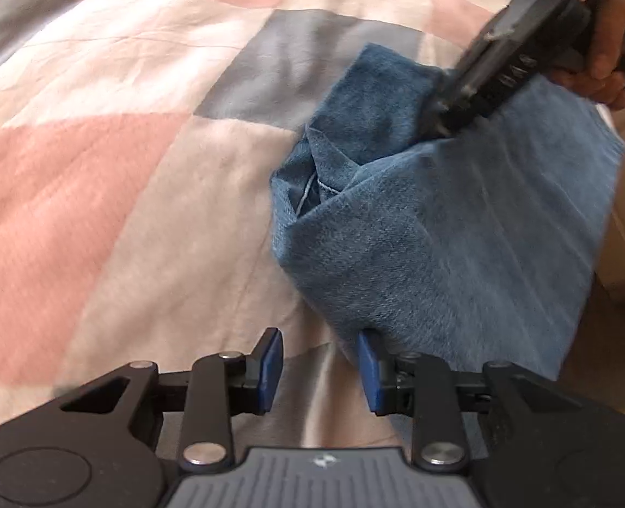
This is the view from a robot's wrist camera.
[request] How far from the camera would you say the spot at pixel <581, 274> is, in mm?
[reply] 291 millimetres.
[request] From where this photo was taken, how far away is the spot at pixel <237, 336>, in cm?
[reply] 17.9 centimetres.
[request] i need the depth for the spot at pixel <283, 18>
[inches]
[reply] 10.2 inches.
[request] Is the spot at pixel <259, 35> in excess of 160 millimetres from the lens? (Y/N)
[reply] Y.
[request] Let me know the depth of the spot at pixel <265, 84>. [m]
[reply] 0.228 metres.
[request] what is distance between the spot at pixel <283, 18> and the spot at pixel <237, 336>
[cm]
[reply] 22.3 centimetres.
